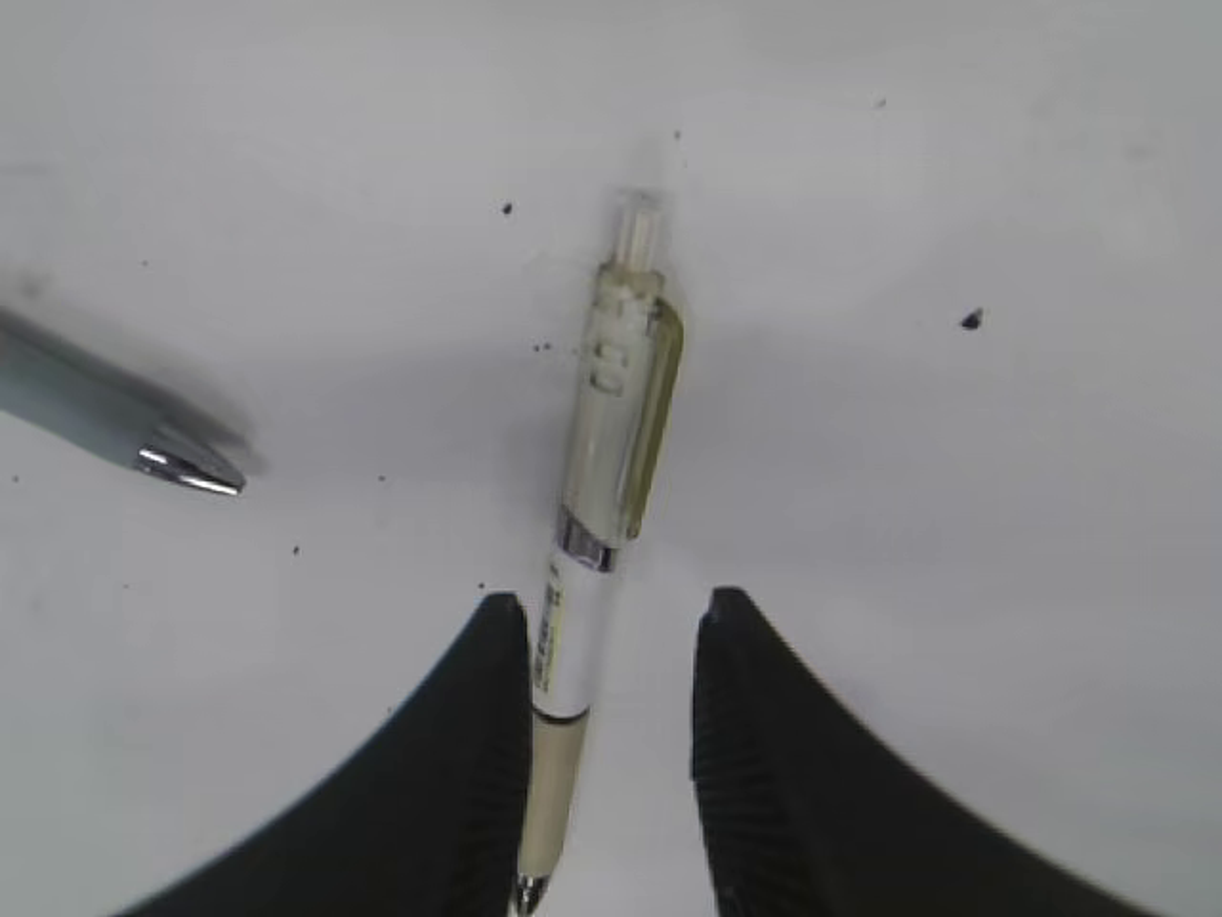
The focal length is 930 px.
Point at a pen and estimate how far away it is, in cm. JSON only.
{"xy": [52, 392], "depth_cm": 15.2}
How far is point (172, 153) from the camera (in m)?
0.147
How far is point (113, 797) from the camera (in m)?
0.197
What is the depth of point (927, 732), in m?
0.191
